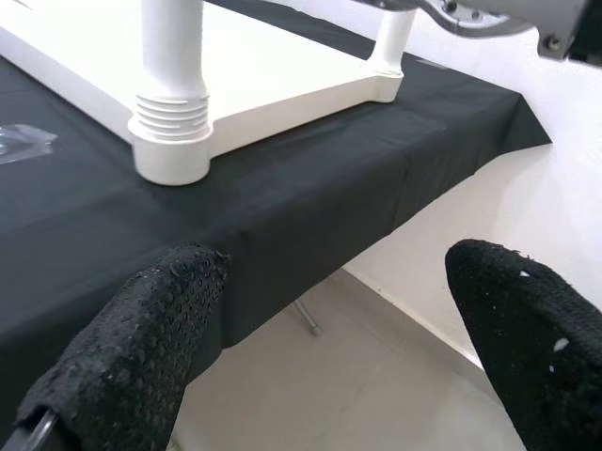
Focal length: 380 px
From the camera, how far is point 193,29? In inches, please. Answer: 9.6 inches
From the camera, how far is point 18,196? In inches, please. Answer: 10.6 inches
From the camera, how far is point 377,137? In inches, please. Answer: 17.4 inches
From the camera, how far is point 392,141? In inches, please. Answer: 17.3 inches
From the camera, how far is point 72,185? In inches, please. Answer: 11.2 inches
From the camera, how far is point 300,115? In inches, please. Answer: 16.7 inches
